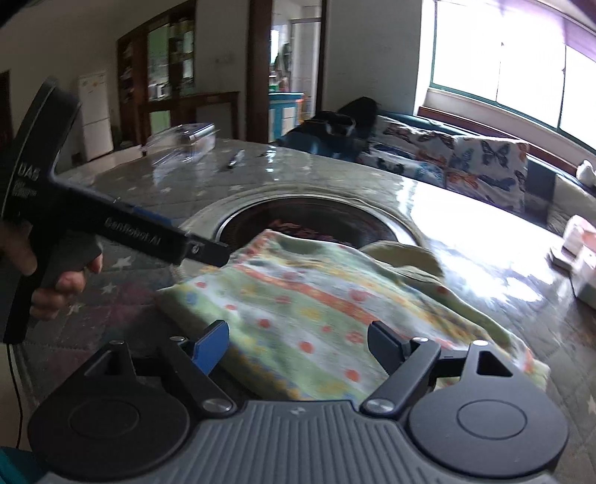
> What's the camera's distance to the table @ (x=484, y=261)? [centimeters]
30.7 centimeters
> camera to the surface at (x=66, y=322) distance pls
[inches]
7.6 inches
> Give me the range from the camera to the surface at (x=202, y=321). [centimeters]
19.0 centimeters
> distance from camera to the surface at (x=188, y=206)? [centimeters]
39.4 centimeters
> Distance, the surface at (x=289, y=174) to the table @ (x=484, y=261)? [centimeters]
37.2 centimeters
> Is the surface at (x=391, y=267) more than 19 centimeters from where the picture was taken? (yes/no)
yes
